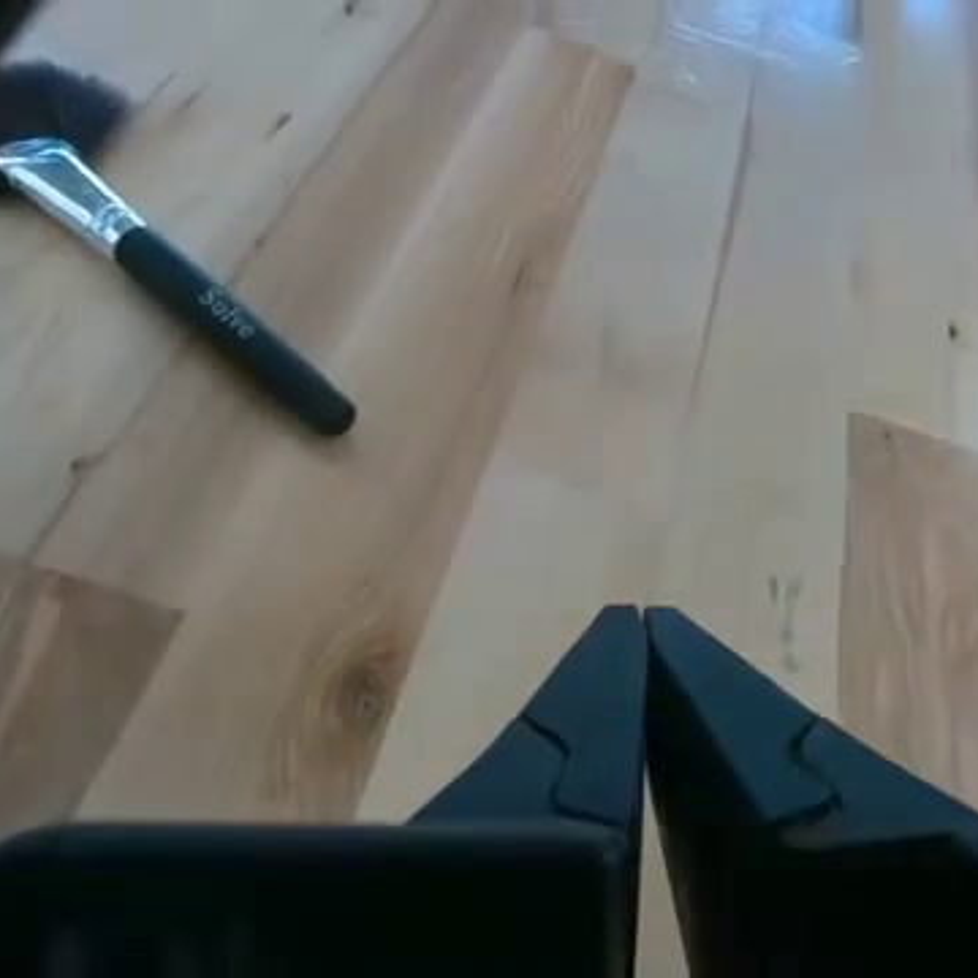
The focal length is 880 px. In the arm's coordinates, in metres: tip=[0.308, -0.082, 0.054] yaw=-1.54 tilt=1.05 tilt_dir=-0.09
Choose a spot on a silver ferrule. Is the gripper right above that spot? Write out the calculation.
Silver ferrule: at (44, 167)
Where the gripper would land: (552, 828)
Error right in the image ≈ -0.133 m
Error up in the image ≈ 0.147 m
Image right, in the arm's axes = (cos(yaw), sin(yaw)) = (cos(-1.54), sin(-1.54)) = (0.031, -1.000)
Image up, in the arm's axes = (-sin(yaw), cos(yaw)) = (1.000, 0.031)
Move = error right × image right + error up × image up = -0.133 × (0.031, -1.000) + 0.147 × (1.000, 0.031) = (0.143, 0.138) m
Target = tip + move = (0.308, -0.082) + (0.143, 0.138) = (0.451, 0.056) m
Length of the move = √(0.143² + 0.138²) = 0.199 m
Lined up (within 0.02 m)? 0.199 ≥ 0.02, so no
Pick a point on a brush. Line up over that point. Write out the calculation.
Brush: at (44, 112)
Where the gripper would land: (552, 828)
Error right in the image ≈ -0.146 m
Error up in the image ≈ 0.179 m
Image right, in the arm's axes = (cos(yaw), sin(yaw)) = (cos(-1.54), sin(-1.54)) = (0.031, -1.000)
Image up, in the arm's axes = (-sin(yaw), cos(yaw)) = (1.000, 0.031)
Move = error right × image right + error up × image up = -0.146 × (0.031, -1.000) + 0.179 × (1.000, 0.031) = (0.174, 0.152) m
Target = tip + move = (0.308, -0.082) + (0.174, 0.152) = (0.482, 0.070) m
Length of the move = √(0.174² + 0.152²) = 0.231 m
Lined up already (within 0.02 m)? 0.231 ≥ 0.02, so no
